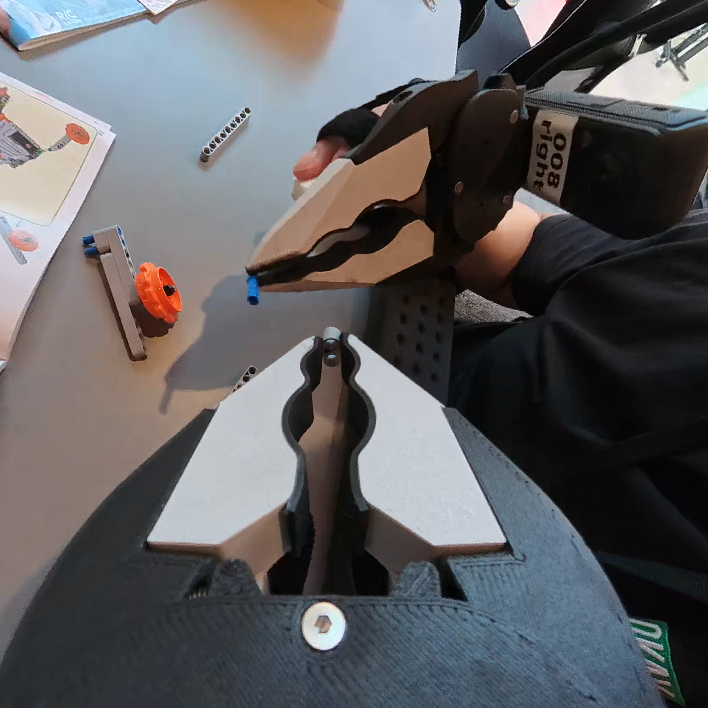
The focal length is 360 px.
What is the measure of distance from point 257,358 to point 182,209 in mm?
127

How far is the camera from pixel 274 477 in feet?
0.245

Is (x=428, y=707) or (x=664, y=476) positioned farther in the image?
(x=664, y=476)

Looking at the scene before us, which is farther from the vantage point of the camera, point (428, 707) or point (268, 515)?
point (268, 515)

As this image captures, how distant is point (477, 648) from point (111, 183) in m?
0.322

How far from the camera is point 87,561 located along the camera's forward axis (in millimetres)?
58

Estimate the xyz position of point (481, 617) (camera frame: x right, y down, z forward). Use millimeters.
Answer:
(18, 37, 50)

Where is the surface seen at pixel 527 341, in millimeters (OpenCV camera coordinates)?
(161, -9, 354)

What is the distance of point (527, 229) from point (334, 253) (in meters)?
0.310

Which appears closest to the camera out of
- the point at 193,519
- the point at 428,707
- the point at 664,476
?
the point at 428,707

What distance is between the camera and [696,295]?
26.4 cm

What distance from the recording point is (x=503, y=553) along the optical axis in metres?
0.063

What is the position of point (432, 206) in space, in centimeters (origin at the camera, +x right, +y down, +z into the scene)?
(4.1, -7.8, 20.4)

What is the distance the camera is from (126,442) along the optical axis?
0.218 meters

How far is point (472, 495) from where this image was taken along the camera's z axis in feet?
0.238

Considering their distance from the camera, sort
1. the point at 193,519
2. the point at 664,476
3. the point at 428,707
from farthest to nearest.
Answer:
the point at 664,476, the point at 193,519, the point at 428,707

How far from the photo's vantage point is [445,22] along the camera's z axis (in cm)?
56.8

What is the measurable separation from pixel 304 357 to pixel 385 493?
57 millimetres

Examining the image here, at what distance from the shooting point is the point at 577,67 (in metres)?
0.999

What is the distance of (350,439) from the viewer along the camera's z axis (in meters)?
0.292

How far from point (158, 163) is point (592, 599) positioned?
13.44 inches

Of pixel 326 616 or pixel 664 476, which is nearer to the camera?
pixel 326 616

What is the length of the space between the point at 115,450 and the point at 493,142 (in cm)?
27.2
